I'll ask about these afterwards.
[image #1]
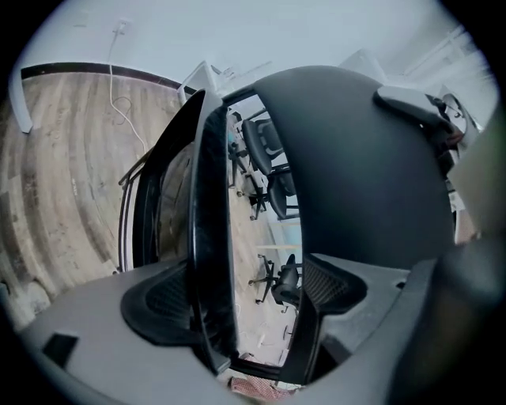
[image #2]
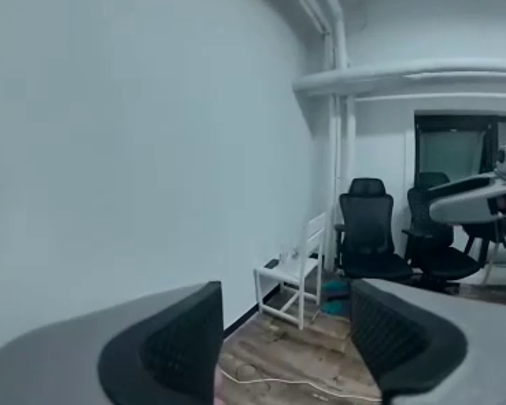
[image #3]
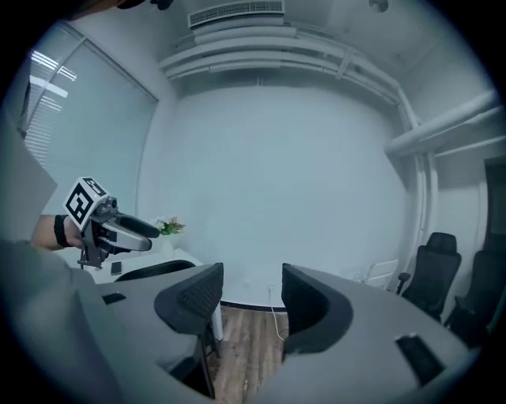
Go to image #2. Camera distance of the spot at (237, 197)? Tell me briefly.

1.43 m, roughly.

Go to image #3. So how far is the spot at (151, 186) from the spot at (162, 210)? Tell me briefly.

It comes to 0.31 m.

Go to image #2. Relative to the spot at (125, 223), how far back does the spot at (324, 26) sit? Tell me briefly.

Around 0.80 m, I think.

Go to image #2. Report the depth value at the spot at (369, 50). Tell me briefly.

That's 1.62 m.

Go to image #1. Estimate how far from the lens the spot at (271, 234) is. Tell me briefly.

Close to 2.20 m.

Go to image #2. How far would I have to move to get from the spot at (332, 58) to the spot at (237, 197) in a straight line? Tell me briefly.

About 1.79 m.

